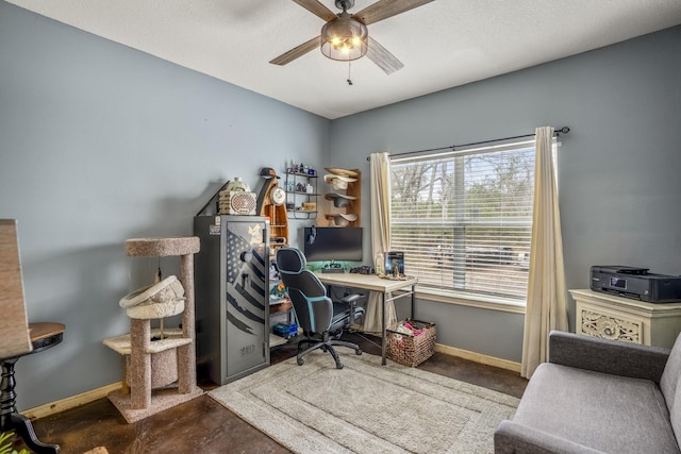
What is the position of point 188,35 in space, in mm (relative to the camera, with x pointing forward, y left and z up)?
(2389, 1098, 1387)

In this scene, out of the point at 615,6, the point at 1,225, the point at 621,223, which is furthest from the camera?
the point at 621,223

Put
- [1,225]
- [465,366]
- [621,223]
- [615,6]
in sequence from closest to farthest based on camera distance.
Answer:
[1,225], [615,6], [621,223], [465,366]

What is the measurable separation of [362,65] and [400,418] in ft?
8.93

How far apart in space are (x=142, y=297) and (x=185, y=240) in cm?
47

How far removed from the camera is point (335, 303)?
3.42 meters

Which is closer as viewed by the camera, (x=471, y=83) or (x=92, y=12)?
(x=92, y=12)

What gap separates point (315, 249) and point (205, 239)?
127 cm

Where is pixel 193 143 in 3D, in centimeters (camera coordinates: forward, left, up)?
(294, 131, 75)

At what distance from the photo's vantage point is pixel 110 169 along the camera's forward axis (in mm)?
2475

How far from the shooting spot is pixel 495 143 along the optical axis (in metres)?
3.04

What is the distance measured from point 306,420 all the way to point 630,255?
8.46 feet

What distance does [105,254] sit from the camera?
2465 millimetres

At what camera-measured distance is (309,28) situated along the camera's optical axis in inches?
90.0

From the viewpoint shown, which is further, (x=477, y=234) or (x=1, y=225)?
(x=477, y=234)

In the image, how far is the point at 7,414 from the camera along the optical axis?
185 centimetres

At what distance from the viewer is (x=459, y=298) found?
10.4 feet

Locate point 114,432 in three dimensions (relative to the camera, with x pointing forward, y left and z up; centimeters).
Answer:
(202, 138, -126)

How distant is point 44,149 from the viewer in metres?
2.20

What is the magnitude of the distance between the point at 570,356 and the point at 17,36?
12.8 feet

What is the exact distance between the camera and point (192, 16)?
2168 mm

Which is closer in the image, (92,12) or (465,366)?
(92,12)

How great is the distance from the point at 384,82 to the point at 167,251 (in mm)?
2414
